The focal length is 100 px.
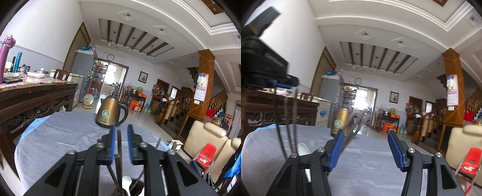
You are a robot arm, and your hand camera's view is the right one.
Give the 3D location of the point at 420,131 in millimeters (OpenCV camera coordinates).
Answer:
(1969, 1103, 2664)

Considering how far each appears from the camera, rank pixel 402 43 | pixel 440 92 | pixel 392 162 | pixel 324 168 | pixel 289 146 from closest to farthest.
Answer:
1. pixel 324 168
2. pixel 289 146
3. pixel 392 162
4. pixel 402 43
5. pixel 440 92

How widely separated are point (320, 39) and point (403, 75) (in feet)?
12.713

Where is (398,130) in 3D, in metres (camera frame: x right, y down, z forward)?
(1.855, 1.606, 4.450)

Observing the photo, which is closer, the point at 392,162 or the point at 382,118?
the point at 392,162

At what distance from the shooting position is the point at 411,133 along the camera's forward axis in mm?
4137

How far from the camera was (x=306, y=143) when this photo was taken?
0.378 metres

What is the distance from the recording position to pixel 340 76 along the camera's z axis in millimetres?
3275

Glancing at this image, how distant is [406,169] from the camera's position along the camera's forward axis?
5.8 cm

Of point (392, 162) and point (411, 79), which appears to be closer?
point (392, 162)

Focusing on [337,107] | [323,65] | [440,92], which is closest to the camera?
[323,65]

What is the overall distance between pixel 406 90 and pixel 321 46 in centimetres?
462.3

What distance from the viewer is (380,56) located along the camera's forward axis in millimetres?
3302

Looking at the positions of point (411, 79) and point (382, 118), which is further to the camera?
point (411, 79)

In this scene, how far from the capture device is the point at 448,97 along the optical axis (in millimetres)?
1541

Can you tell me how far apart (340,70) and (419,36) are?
8.862 feet

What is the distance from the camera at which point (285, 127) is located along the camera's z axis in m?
0.470

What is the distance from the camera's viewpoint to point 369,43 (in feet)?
8.354

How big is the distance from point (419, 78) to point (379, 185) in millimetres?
5289

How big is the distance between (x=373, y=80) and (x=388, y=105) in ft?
5.019

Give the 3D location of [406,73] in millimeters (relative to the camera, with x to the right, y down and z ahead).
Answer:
(2026, -1140, 4020)

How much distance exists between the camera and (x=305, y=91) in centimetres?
226.8

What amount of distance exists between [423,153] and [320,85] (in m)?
3.737
